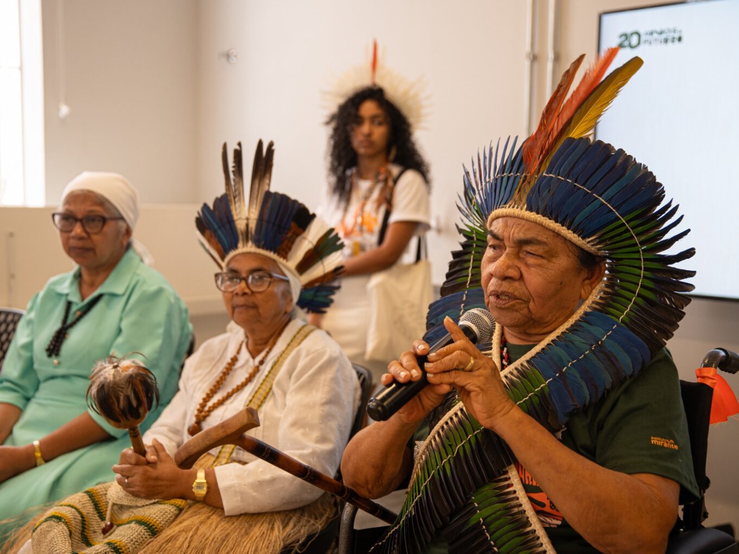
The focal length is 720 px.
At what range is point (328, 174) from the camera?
3790 millimetres

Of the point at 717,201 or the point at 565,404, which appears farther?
the point at 717,201

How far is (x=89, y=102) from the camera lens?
16.3ft

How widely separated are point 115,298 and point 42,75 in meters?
2.72

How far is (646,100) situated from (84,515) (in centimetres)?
269

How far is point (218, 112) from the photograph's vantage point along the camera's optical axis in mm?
5621

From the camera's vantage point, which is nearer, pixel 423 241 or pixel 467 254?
pixel 467 254

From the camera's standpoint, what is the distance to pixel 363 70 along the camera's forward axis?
12.2ft

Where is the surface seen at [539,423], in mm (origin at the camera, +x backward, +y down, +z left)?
(-1471, 300, -350)

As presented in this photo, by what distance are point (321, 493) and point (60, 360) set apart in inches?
46.5

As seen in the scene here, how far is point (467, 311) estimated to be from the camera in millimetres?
1723

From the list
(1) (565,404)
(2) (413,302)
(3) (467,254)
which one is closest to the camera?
(1) (565,404)

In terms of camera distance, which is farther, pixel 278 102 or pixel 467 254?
pixel 278 102

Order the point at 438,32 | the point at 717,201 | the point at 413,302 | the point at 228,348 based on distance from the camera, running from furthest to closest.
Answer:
1. the point at 438,32
2. the point at 413,302
3. the point at 717,201
4. the point at 228,348

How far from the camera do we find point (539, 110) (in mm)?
3735

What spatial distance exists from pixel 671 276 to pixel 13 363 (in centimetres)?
234

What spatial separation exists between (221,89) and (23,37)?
1.43m

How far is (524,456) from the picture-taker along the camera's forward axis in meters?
1.37

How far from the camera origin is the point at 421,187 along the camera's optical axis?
3420 millimetres

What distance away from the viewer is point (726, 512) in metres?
3.21

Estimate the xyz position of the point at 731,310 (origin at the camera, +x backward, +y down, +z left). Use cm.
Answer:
(-316, 15, -159)

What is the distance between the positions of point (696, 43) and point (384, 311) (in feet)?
5.78

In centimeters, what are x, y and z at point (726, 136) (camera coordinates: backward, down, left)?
(-291, -57, -145)
